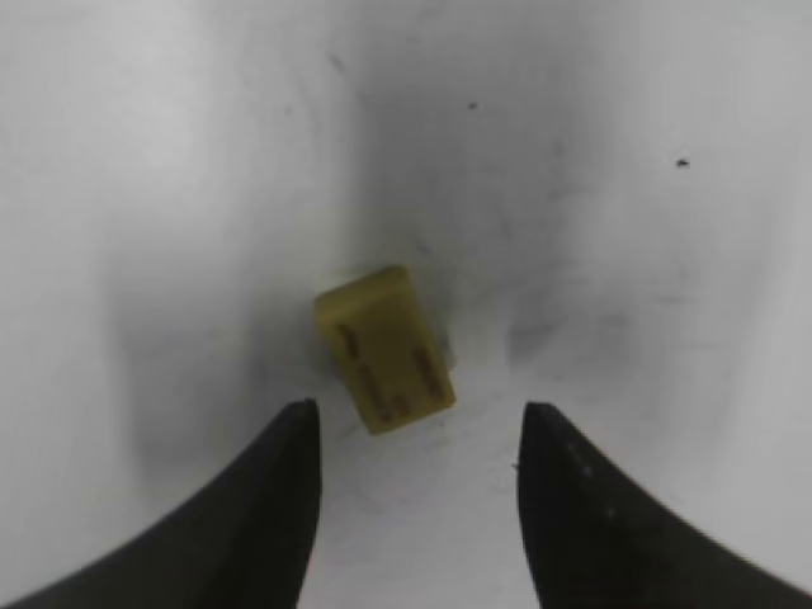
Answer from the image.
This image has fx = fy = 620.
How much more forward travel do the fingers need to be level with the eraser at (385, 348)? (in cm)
2.4
